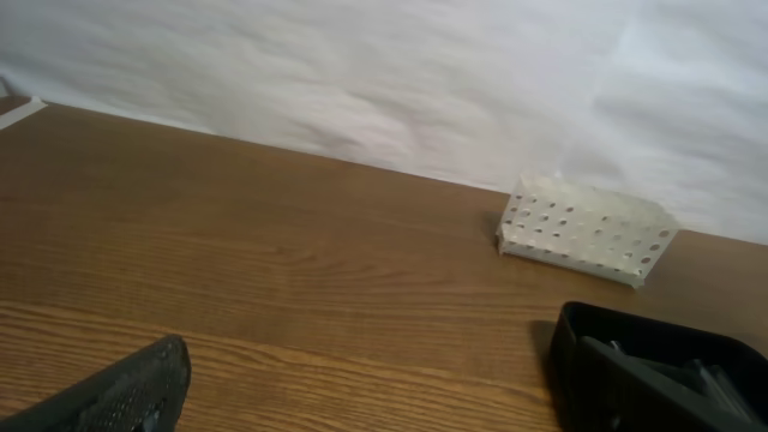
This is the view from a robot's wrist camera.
(1) Lateral shift needed to align the end effector with the rack at pixel (586, 228) in metres? A rough figure will do.
Solution: Right by 0.23 m.
(2) The rack at pixel (586, 228) — depth in metres? A rough figure will do.
Solution: 0.46 m.
